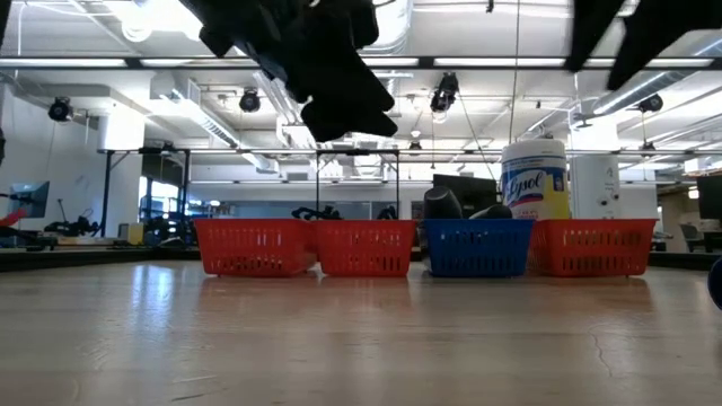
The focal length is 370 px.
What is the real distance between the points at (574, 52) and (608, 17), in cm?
3.2
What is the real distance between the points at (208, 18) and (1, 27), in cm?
23.4
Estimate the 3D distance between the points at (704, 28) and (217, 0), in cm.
46.1
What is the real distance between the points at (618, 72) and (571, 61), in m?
0.06
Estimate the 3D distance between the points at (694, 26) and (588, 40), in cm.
10.3
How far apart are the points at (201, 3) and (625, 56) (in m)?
0.41
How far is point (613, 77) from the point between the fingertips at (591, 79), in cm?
2.8
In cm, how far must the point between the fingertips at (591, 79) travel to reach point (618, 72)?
3.0
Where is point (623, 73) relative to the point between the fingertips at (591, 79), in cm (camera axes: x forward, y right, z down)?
0.2, 3.0, -0.6
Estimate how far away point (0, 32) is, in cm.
40.6
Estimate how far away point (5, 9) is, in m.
0.41
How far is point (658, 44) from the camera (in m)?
0.31
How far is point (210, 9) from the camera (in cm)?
38.0
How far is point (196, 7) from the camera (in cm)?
37.5
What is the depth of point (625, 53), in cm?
33.3
